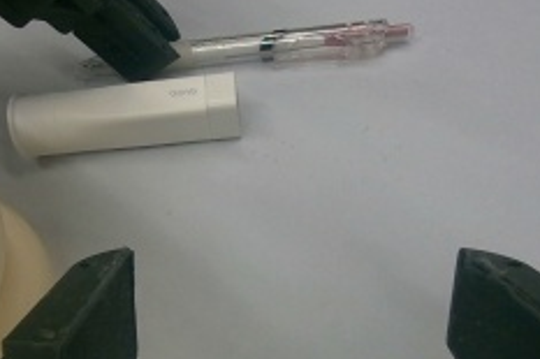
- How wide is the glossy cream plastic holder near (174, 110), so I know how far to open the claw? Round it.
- 2 cm.
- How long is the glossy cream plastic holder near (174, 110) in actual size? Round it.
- 9 cm.
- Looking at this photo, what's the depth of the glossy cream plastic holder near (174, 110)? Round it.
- 19 cm.
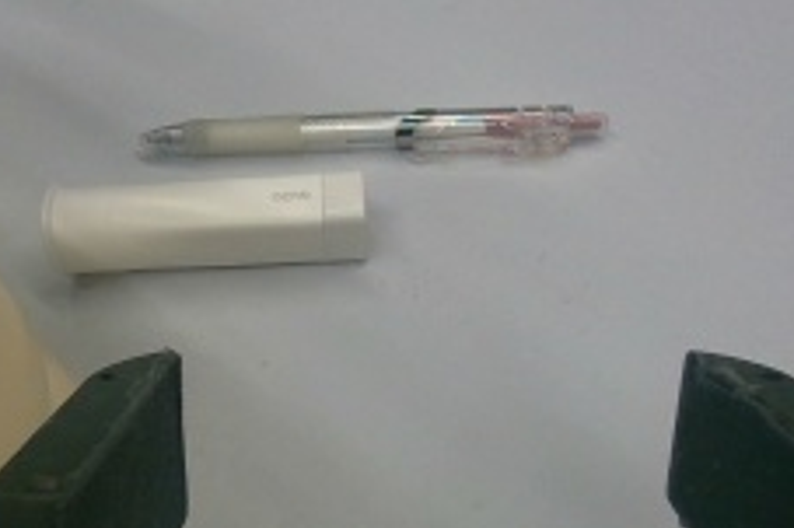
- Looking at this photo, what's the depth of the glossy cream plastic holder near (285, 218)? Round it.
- 21 cm.
